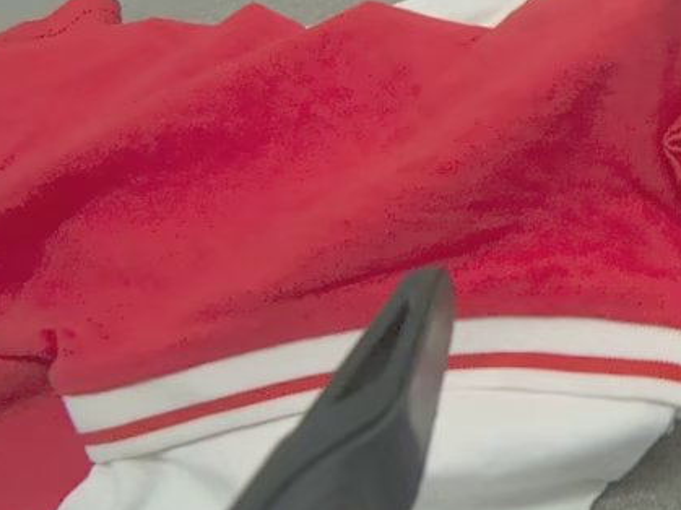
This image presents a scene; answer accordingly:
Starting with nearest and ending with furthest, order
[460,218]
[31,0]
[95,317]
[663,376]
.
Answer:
[663,376] < [460,218] < [95,317] < [31,0]

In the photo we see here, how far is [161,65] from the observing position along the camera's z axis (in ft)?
0.95

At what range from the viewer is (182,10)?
430 millimetres

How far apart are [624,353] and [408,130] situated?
76 mm

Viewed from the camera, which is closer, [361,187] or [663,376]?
[663,376]

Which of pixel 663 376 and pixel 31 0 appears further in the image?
pixel 31 0

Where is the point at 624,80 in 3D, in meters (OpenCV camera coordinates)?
(0.053, -0.033, 0.146)

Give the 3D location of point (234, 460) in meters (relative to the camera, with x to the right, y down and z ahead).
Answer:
(-0.021, 0.044, 0.195)

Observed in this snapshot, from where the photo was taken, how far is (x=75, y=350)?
0.22m

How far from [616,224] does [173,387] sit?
0.349ft

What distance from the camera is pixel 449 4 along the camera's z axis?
0.26 metres

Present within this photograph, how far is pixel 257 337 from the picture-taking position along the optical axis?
19.4cm

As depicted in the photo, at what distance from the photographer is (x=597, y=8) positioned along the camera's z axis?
14.8 centimetres

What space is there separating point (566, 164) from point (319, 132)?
85 mm

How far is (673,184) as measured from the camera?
151 mm

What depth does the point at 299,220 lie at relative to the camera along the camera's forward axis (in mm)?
194

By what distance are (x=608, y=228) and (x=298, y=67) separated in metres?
0.11

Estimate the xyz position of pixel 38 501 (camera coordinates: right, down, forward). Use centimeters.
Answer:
(-7.1, 6.0, 23.9)

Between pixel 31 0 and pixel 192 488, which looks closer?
pixel 192 488

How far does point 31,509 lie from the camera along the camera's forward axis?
239 millimetres

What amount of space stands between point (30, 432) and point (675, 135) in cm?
18.5

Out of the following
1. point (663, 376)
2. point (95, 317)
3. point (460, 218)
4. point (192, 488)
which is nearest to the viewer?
point (663, 376)
